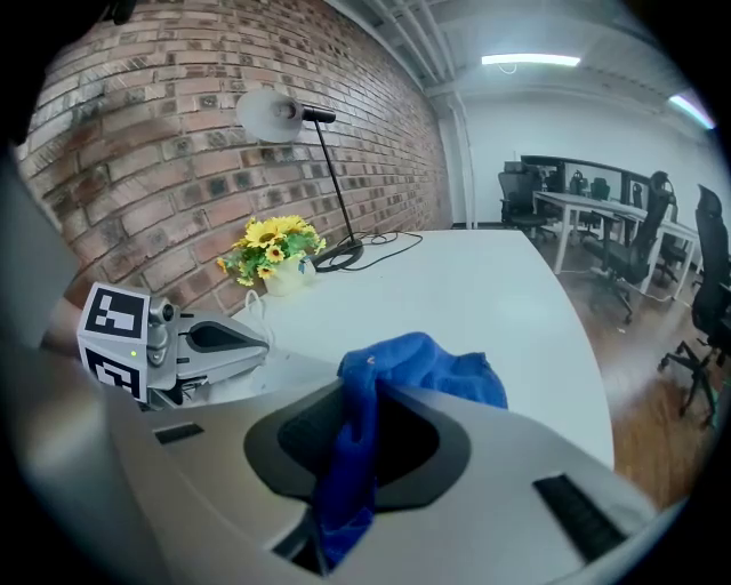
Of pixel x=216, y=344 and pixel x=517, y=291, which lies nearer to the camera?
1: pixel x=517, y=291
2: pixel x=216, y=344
2: pixel x=216, y=344
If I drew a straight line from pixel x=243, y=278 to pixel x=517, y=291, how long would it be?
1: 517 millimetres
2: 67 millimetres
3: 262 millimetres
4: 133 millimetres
1: 517 millimetres
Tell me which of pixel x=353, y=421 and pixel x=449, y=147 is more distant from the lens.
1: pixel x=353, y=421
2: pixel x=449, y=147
2: pixel x=449, y=147
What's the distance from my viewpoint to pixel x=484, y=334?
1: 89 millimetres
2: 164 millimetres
2: 164 millimetres
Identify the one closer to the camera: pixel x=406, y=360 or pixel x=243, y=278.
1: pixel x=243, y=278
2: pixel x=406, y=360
2: pixel x=406, y=360
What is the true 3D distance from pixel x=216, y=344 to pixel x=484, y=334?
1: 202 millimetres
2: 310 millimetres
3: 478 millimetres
2: 310 millimetres
